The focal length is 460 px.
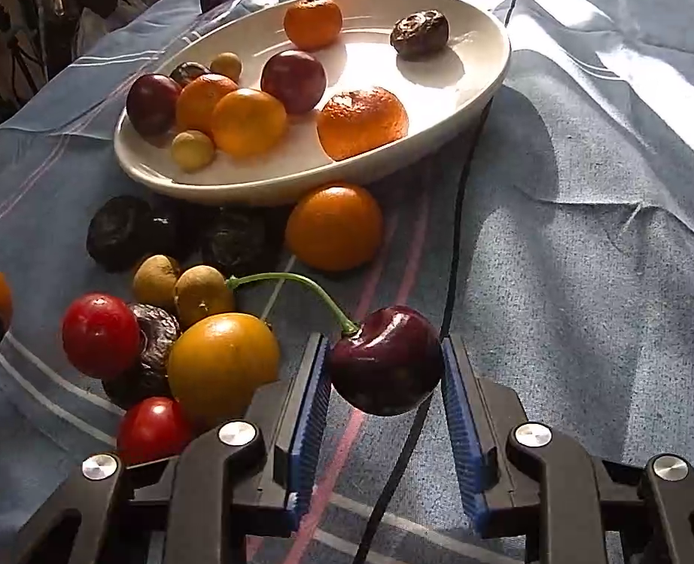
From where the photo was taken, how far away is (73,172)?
30.6 centimetres

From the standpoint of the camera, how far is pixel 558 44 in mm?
270

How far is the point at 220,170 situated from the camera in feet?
0.814

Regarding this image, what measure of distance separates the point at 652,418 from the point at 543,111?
0.177 metres

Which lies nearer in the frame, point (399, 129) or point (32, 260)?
point (399, 129)

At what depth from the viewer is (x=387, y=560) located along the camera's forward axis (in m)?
0.118

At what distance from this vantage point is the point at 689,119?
212 millimetres

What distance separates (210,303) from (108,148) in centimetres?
21.7

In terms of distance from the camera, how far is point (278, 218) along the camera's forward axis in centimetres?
20.6

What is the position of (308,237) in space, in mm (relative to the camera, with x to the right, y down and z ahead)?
(-15, -17, 181)

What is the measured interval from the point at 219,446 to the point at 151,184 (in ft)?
0.544

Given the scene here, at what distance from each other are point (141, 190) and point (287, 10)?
0.591ft

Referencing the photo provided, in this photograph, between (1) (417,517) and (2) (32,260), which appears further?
(2) (32,260)

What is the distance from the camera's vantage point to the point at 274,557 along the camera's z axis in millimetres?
128

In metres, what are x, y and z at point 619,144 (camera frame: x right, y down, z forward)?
(0.133, -0.065, 0.192)

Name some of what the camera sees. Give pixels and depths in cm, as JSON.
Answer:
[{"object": "dark cherry", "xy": [386, 360], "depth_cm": 11.0}]

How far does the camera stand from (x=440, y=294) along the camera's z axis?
178 mm

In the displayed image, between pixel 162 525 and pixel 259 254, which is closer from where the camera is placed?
pixel 162 525
